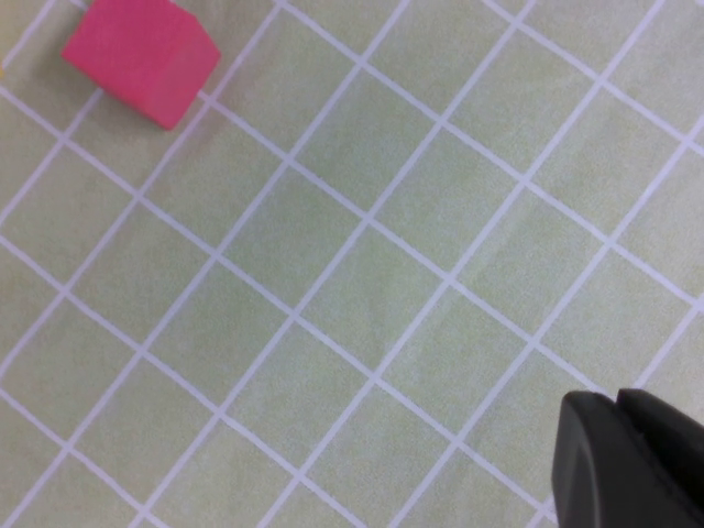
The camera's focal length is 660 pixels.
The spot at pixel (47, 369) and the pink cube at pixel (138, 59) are 126 millimetres apart.
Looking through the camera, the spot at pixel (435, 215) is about 255 millimetres away.
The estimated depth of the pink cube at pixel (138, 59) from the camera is 231 millimetres.
